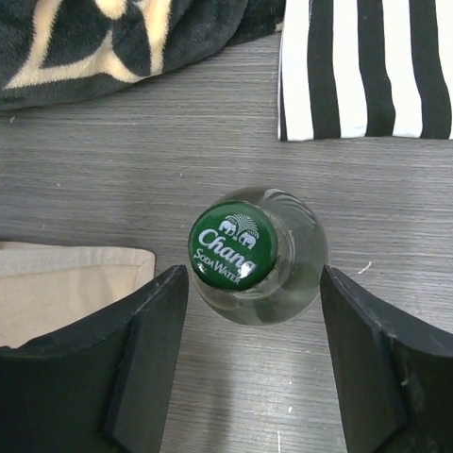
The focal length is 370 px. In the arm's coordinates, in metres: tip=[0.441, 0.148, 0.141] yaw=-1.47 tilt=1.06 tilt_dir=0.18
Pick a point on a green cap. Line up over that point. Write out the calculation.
Green cap: pixel (232, 243)
Spot straight below the gripper: (252, 275)
Error right in the image ≈ -0.001 m
Error up in the image ≈ 0.008 m
Image right, in the arm's axes = (cos(yaw), sin(yaw)) = (cos(-1.47), sin(-1.47)) = (0.101, -0.995)
Image up, in the arm's axes = (-sin(yaw), cos(yaw)) = (0.995, 0.101)
Move = error right * image right + error up * image up = -0.001 * (0.101, -0.995) + 0.008 * (0.995, 0.101) = (0.008, 0.002) m
Goal = tip + move = (0.441, 0.148) + (0.008, 0.002) = (0.449, 0.150) m
Length of the move = sqrt(0.008^2 + 0.002^2) = 0.008 m
Lined up before the move (within 0.02 m)? 0.008 < 0.02, so yes
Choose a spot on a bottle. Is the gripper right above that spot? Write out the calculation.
Bottle: pixel (258, 245)
Spot straight below the gripper: (252, 275)
Error right in the image ≈ 0.007 m
Error up in the image ≈ 0.007 m
Image right, in the arm's axes = (cos(yaw), sin(yaw)) = (cos(-1.47), sin(-1.47)) = (0.101, -0.995)
Image up, in the arm's axes = (-sin(yaw), cos(yaw)) = (0.995, 0.101)
Move = error right * image right + error up * image up = 0.007 * (0.101, -0.995) + 0.007 * (0.995, 0.101) = (0.008, -0.006) m
Goal = tip + move = (0.441, 0.148) + (0.008, -0.006) = (0.449, 0.142) m
Length of the move = sqrt(0.008^2 + (-0.006)^2) = 0.010 m
Lined up (within 0.02 m)? 0.010 < 0.02, so yes
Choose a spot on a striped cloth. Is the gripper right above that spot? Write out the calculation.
Striped cloth: pixel (373, 68)
Spot straight below the gripper: (252, 275)
Error right in the image ≈ 0.073 m
Error up in the image ≈ 0.153 m
Image right, in the arm's axes = (cos(yaw), sin(yaw)) = (cos(-1.47), sin(-1.47)) = (0.101, -0.995)
Image up, in the arm's axes = (-sin(yaw), cos(yaw)) = (0.995, 0.101)
Move = error right * image right + error up * image up = 0.073 * (0.101, -0.995) + 0.153 * (0.995, 0.101) = (0.160, -0.057) m
Goal = tip + move = (0.441, 0.148) + (0.160, -0.057) = (0.601, 0.091) m
Length of the move = sqrt(0.160^2 + (-0.057)^2) = 0.170 m
Lined up (within 0.02 m)? 0.170 >= 0.02, so no
